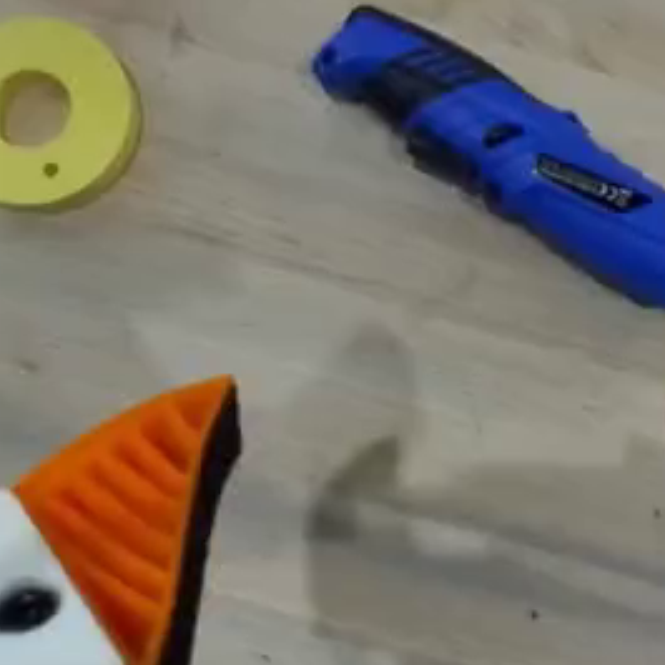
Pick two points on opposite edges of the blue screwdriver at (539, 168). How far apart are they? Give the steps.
Actual span ≈ 5.4 cm
Opposite edges: (507, 219), (574, 116)
Span in the image = √((574 − 507)² + (219 − 116)²) = 123 px
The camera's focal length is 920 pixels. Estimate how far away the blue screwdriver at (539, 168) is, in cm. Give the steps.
Distance from the camera = focal length × actual span / span in the image = 920 × 5.4 / 123 = 40.4 cm
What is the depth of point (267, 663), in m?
0.40
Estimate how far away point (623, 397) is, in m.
0.43
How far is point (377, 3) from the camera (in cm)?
44.4
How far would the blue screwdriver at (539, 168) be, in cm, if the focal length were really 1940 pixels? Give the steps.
Distance from the camera = focal length × actual span / span in the image = 1940 × 5.4 / 123 = 85.2 cm
